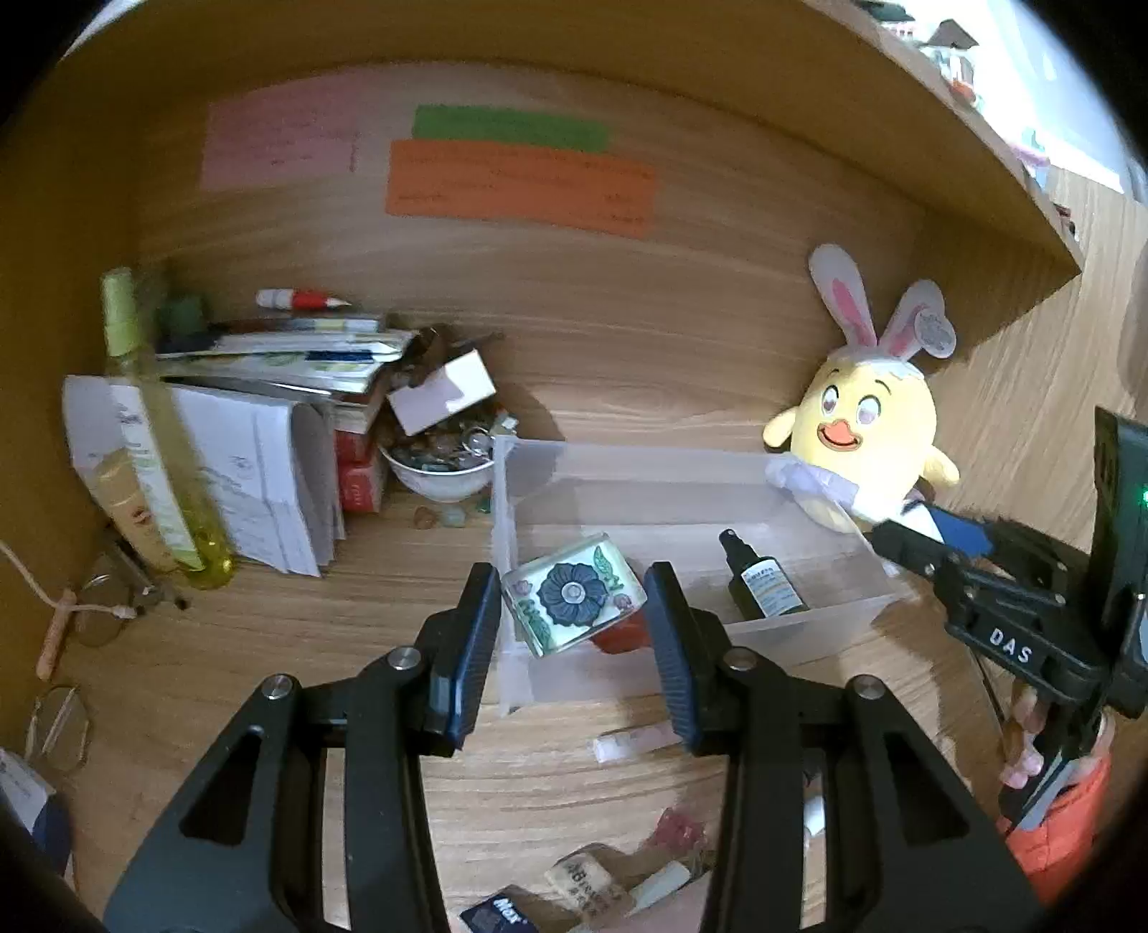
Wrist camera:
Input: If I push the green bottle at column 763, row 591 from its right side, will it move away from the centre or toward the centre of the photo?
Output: toward the centre
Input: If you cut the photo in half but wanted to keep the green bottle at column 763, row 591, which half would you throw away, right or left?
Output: left
